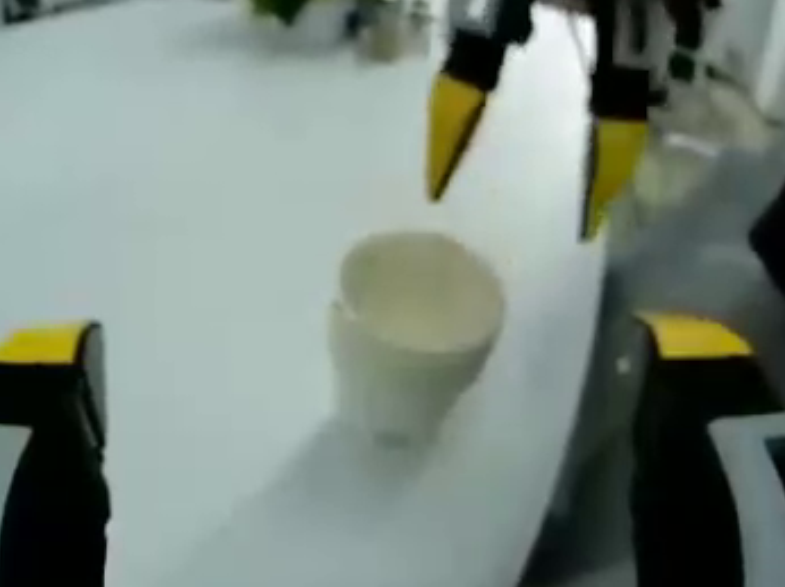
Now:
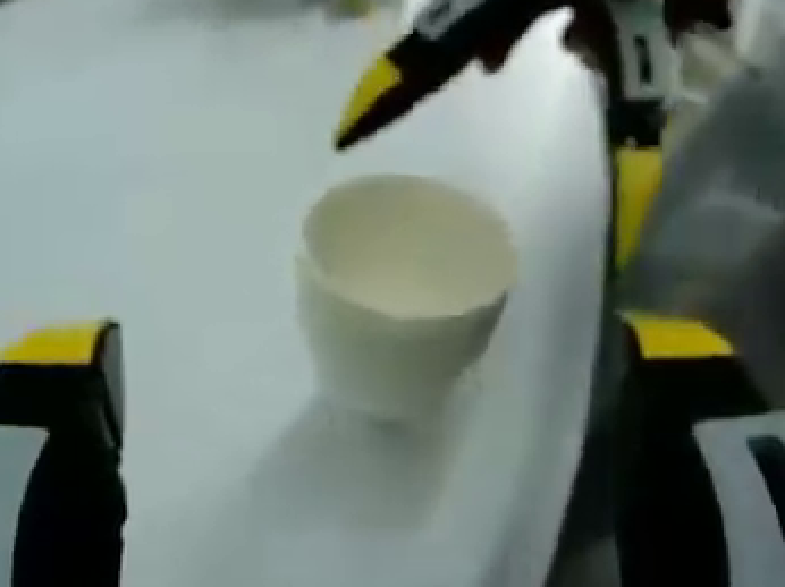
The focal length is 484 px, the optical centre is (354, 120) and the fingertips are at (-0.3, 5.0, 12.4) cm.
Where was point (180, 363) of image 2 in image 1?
[203, 381]
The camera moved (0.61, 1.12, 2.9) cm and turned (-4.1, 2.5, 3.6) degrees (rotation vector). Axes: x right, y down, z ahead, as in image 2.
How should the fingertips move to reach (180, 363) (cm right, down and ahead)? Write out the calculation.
In image 1: (203, 381)
Lens distortion: too large to triangulate
Depth by eye ≈ 21.8 cm
Right of the camera ≈ -9.1 cm
Down from the camera ≈ 12.7 cm
From the fingertips = (right, down, depth) − fingertips = (-9.1, 12.7, 21.8) − (-0.3, 5.0, 12.4) = (-8.8, 7.7, 9.4) cm
Is that point where the fingertips would close? no
